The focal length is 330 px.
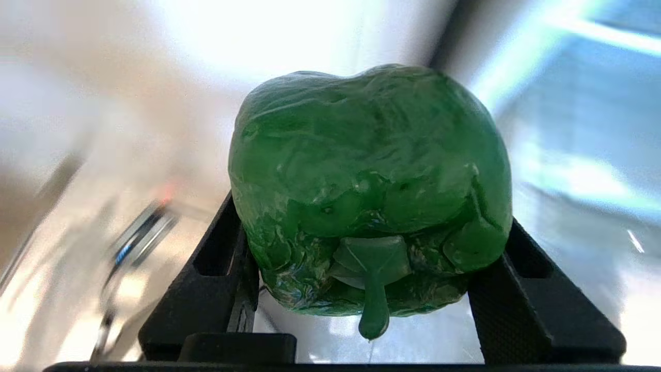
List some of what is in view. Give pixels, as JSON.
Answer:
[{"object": "bell pepper", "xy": [372, 190]}]

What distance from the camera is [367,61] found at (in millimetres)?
271

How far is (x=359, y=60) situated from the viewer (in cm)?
27.3
